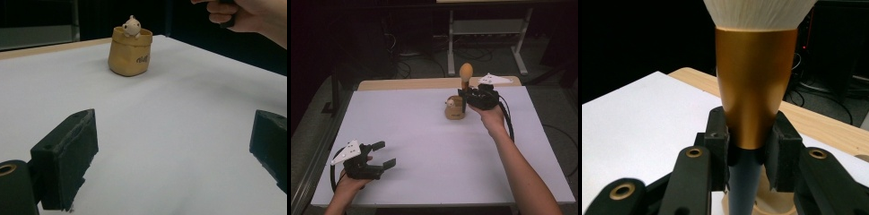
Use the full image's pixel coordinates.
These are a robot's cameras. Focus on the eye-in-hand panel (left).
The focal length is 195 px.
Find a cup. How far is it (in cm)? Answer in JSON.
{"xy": [130, 56], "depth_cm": 35.2}
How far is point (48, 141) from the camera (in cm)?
6.8
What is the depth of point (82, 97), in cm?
29.3
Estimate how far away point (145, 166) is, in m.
0.21
